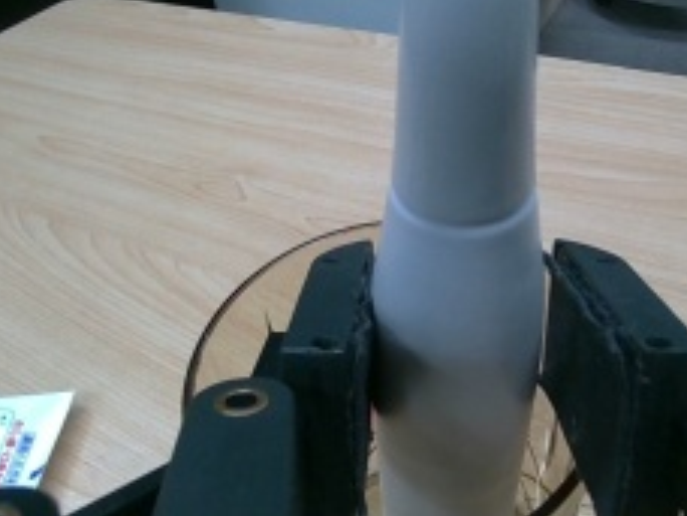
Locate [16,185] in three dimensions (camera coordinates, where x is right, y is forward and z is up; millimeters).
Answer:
(-175, 371, 39)

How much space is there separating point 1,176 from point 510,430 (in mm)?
364

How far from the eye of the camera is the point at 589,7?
1.69 m

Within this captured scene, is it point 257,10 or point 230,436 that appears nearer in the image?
point 230,436

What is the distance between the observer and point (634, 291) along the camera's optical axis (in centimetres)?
8.2

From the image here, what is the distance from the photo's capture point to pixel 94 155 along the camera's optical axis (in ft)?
1.26

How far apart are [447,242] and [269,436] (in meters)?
0.03

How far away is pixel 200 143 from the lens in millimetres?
377

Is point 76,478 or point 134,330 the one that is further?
point 134,330

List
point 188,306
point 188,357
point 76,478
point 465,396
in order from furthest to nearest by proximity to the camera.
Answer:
point 188,306 → point 188,357 → point 76,478 → point 465,396

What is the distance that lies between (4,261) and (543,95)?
0.29 m

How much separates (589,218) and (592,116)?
8.7 centimetres

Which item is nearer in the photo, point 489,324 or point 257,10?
point 489,324

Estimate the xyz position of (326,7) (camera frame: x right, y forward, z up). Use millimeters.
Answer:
(-33, 1501, 572)

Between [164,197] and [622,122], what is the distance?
0.24 meters

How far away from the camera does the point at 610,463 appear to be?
74 millimetres

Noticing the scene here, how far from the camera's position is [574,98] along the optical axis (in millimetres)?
360

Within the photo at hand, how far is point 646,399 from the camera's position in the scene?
0.225 ft

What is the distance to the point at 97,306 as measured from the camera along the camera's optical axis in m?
0.29

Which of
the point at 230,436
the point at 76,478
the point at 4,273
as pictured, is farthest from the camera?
the point at 4,273

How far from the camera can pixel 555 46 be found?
1.56m

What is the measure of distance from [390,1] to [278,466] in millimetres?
1483

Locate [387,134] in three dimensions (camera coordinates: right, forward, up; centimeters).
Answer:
(2.5, 35.8, 6.8)
